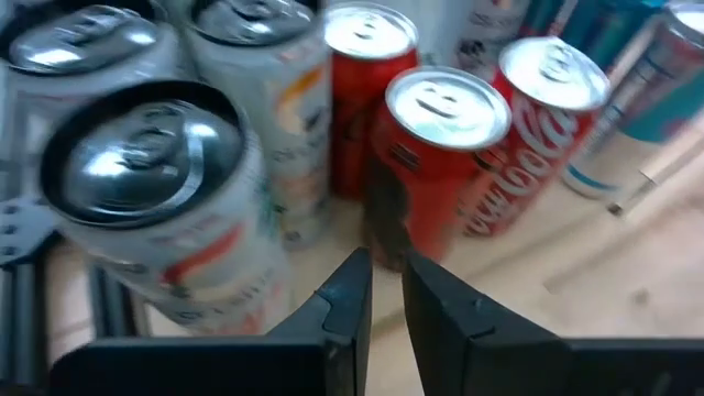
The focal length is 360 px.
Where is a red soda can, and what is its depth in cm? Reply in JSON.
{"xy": [551, 83], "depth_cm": 17.1}
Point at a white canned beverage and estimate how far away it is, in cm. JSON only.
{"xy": [262, 56], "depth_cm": 12.8}
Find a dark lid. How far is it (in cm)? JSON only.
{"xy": [143, 153], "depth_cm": 9.6}
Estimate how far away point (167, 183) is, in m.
0.092
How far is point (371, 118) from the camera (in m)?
0.203
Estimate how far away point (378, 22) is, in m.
0.197
